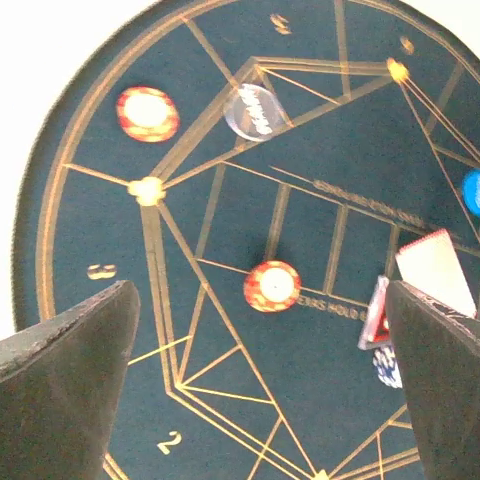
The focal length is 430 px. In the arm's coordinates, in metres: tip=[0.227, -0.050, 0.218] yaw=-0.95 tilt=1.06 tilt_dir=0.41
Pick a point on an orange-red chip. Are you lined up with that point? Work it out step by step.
Orange-red chip: at (148, 117)
Spot straight below the gripper: (168, 296)
Offset right in the picture ≈ -0.022 m
Offset up in the picture ≈ 0.143 m
Picture right, in the arm's axes = (cos(yaw), sin(yaw)) = (cos(-0.95), sin(-0.95)) = (0.582, -0.813)
Picture up, in the arm's axes = (-sin(yaw), cos(yaw)) = (0.813, 0.582)
Move = offset right × picture right + offset up × picture up = -0.022 × (0.582, -0.813) + 0.143 × (0.813, 0.582) = (0.103, 0.101) m
Goal = tip + move = (0.227, -0.050) + (0.103, 0.101) = (0.330, 0.051) m
Distance to move = √(0.103² + 0.101²) = 0.144 m
Lined up (within 0.02 m)? 0.144 ≥ 0.02, so no
